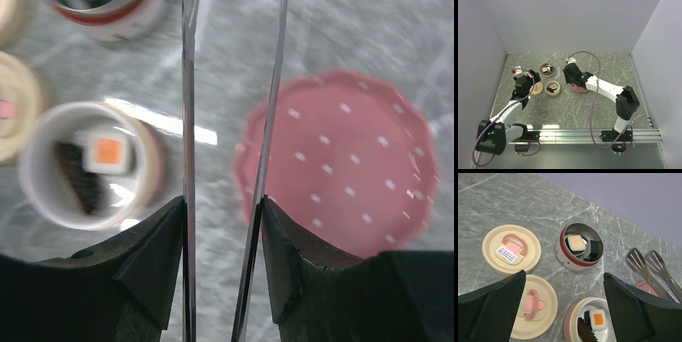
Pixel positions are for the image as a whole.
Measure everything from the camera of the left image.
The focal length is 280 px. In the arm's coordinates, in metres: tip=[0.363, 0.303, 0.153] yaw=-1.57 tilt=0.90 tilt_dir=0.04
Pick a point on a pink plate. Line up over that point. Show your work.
Pink plate: pixel (341, 156)
Where the gripper would land: (233, 190)
Gap right in the image ~ 0.107 m
Gap up in the image ~ 0.034 m
Image right, in the arm's axes = (cos(yaw), sin(yaw)) = (cos(-1.57), sin(-1.57)) = (0.001, -1.000)
Image up, in the arm's axes = (-sin(yaw), cos(yaw)) = (1.000, 0.001)
Move = gap right * image right + gap up * image up = 0.107 * (0.001, -1.000) + 0.034 * (1.000, 0.001) = (0.034, -0.107) m
Goal = tip + move = (0.363, 0.303) + (0.034, -0.107) = (0.397, 0.196) m
Distance to move = sqrt(0.034**2 + (-0.107)**2) = 0.112 m
Lined up already (within 0.02 m)? 0.112 >= 0.02, so no
